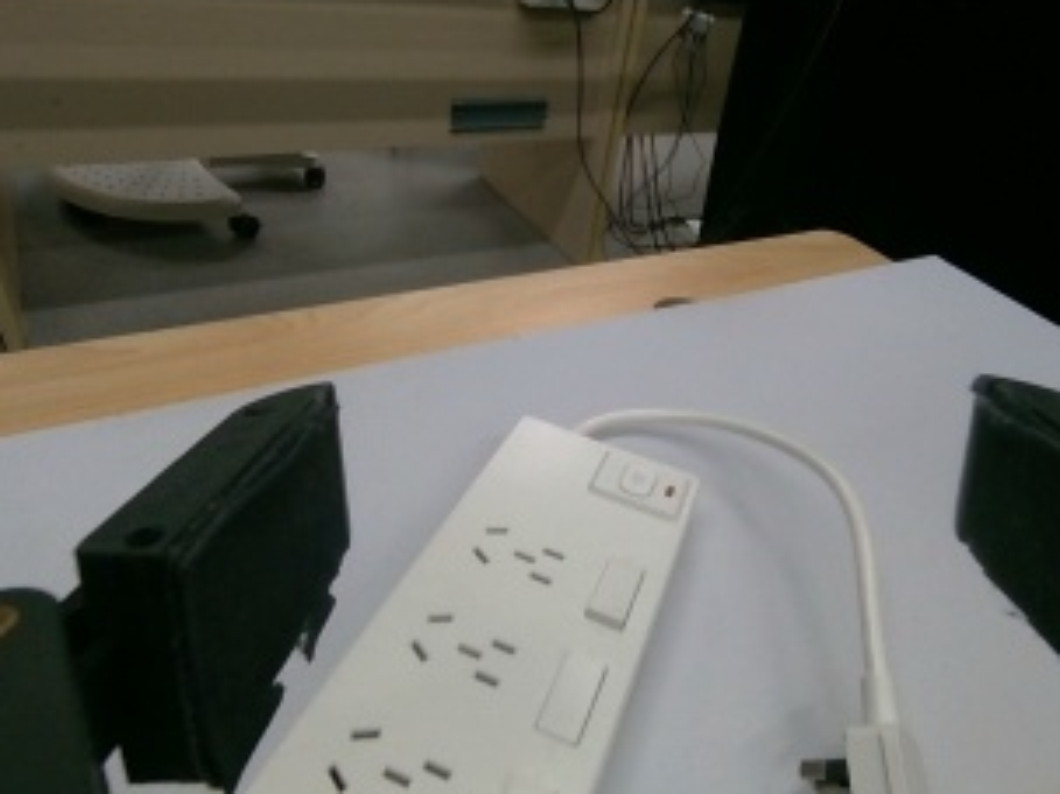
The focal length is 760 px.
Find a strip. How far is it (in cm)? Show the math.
Position in the image: (516, 638)
Edges: (400, 584), (609, 737)
Apparent span = sqrt((609 - 400)^2 + (737 - 584)^2) = 259 px
True span ≈ 8.5 cm
Depth = focal length * true span / apparent span = 760 * 8.5 / 259 = 24.9 cm
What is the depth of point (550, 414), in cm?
38.5
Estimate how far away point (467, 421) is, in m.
0.371
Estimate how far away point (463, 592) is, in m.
0.260
